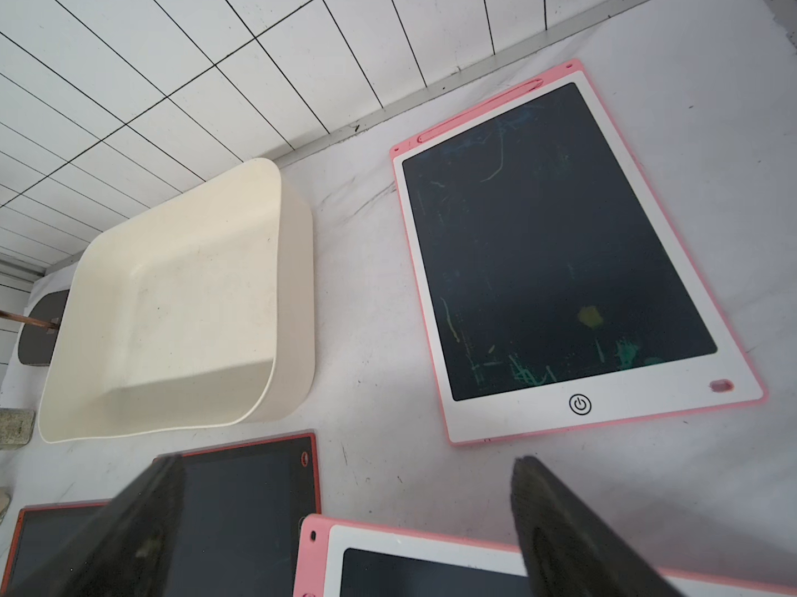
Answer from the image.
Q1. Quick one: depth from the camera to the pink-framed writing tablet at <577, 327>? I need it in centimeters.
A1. 27.1 cm.

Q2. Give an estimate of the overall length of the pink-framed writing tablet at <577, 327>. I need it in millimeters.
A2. 282 mm.

